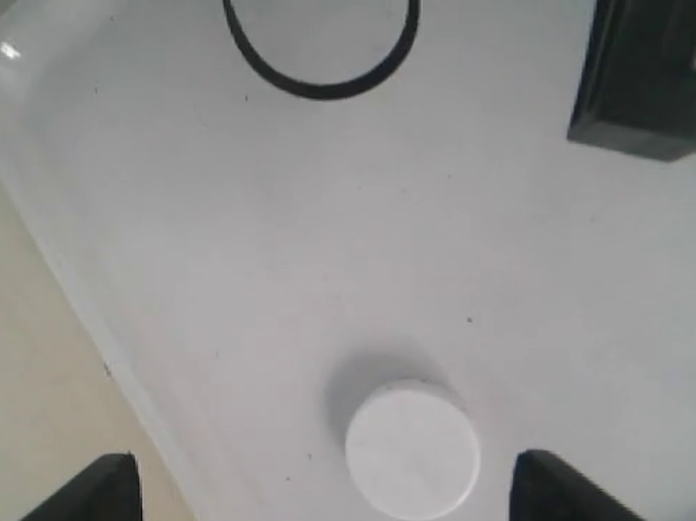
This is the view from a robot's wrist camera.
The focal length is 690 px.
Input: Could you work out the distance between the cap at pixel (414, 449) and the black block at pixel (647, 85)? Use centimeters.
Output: About 13.4cm
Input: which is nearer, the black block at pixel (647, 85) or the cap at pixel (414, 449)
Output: The black block
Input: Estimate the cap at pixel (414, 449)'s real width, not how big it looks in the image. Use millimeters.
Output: About 41mm
